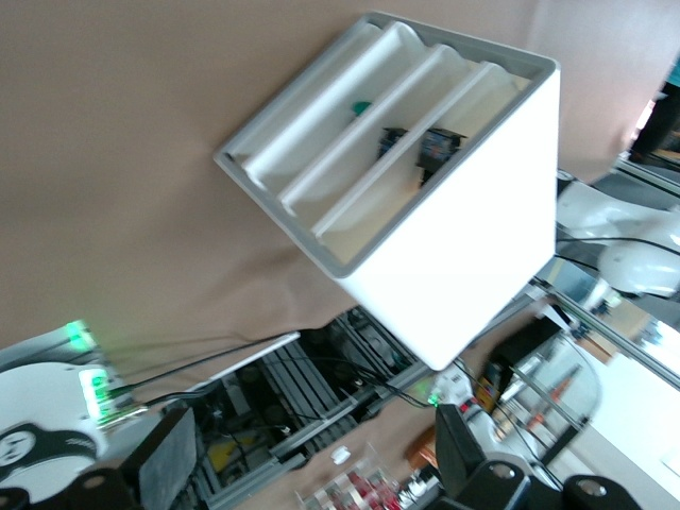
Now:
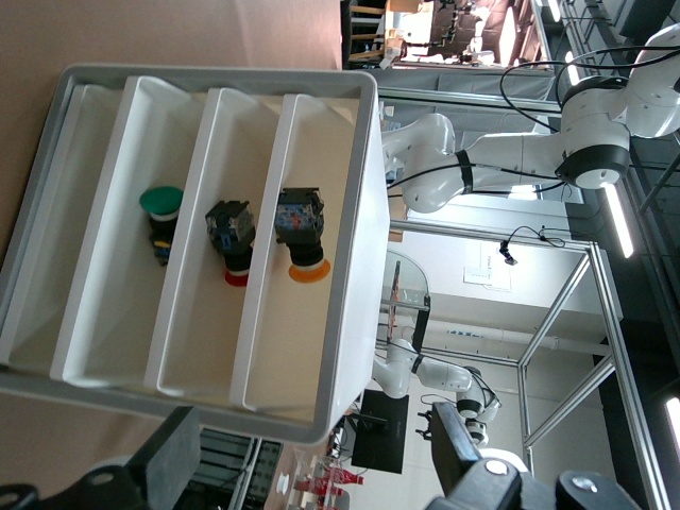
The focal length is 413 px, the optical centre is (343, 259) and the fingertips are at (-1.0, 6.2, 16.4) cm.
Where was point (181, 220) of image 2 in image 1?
[358, 118]
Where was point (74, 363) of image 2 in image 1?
[257, 170]
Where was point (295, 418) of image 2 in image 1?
[339, 258]
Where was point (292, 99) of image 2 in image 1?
[485, 64]
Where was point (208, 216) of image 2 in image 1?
[385, 129]
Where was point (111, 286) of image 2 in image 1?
[302, 145]
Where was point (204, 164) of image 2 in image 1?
[401, 89]
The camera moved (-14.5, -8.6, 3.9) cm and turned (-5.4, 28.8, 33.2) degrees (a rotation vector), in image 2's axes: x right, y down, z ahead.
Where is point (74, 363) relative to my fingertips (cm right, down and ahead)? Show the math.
Match in image 1: (257, 170)
Lens distortion: small
Without the rotation = (257, 170) rotated by (5.4, -28.8, -33.2) degrees = (-70, 252)
Shift in x = -70 - 74 = -144 px
Pixels from centre = -70 - 343 = -413 px
Depth = (focal length × move right - pixels from centre × move ahead) / shift = (413 × (-14.5) - (-413) × 3.9) / (-144) = (-5988.5 - (-1610.7)) / (-144) = -4377.8 / (-144) = 30.4 cm
Right of the camera ≈ -20.0 cm
Down from the camera ≈ 7.8 cm
From the fingertips = (right, down, depth) - fingertips = (-20.0, 7.8, 30.4) - (-1.0, 6.2, 16.4) = (-19.0, 1.6, 14.0) cm
Between the fingers? no
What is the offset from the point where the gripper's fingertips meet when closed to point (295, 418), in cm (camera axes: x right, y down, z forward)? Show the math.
Match in image 1: (339, 258)
Lens distortion: small
Without the rotation = (339, 258) rotated by (5.4, -28.8, -33.2) degrees = (111, 286)
Shift in x = 111 - 295 = -184 px
Pixels from centre = 111 - 343 = -232 px
Depth = (focal length × move right - pixels from centre × move ahead) / shift = (413 × (-14.5) - (-232) × 3.9) / (-184) = (-5988.5 - (-904.8)) / (-184) = -5083.7 / (-184) = 27.6 cm
Right of the camera = (x - centre x) × depth / focal length = (295 - 343) × 27.6 / 413 = -3.2 cm
Down from the camera = (y - centre y) × depth / focal length = (418 - 259) × 27.6 / 413 = 10.6 cm
From the fingertips = (right, down, depth) - fingertips = (-3.2, 10.6, 27.6) - (-1.0, 6.2, 16.4) = (-2.2, 4.4, 11.2) cm
Between the fingers? no
